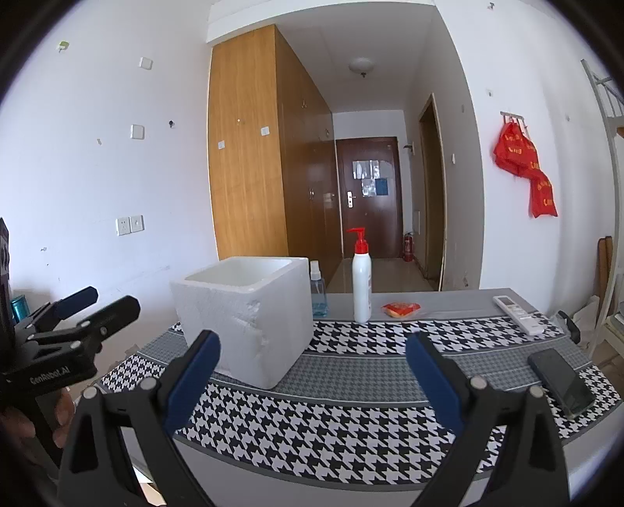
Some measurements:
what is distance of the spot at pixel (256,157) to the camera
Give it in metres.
1.49 m

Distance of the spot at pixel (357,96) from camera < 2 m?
no

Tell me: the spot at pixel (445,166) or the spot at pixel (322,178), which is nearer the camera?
the spot at pixel (445,166)

